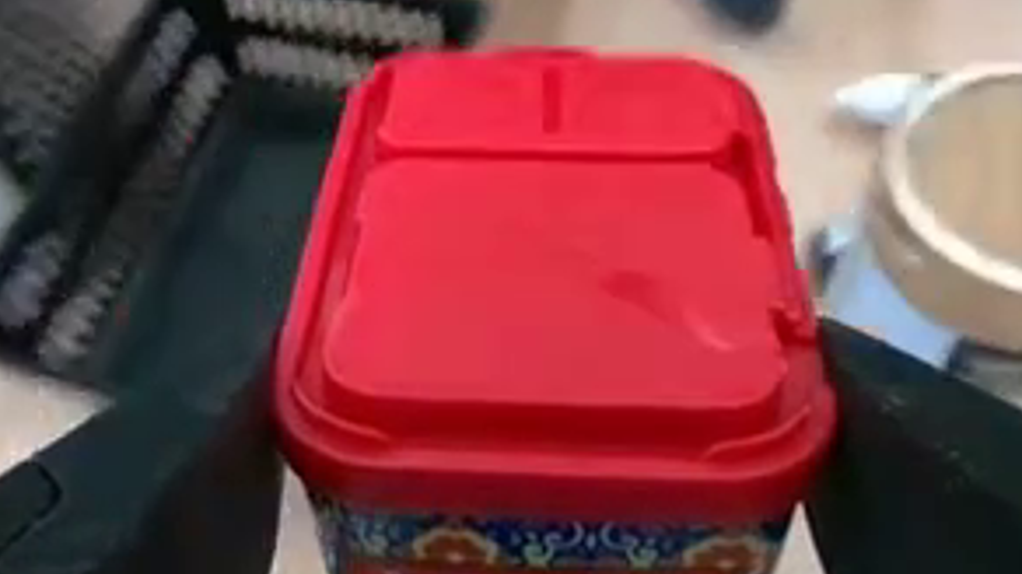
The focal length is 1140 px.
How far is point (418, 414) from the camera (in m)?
0.086
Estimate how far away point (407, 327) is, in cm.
9.1
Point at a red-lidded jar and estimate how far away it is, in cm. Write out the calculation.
Pixel: (558, 404)
Edge pixels: (281, 427), (831, 427)
Span in the image = 831 - 281 = 550 px
Physical span ≈ 4.3 cm
Depth = focal length · physical span / span in the image = 1140 · 4.3 / 550 = 8.9 cm
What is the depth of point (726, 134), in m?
0.106
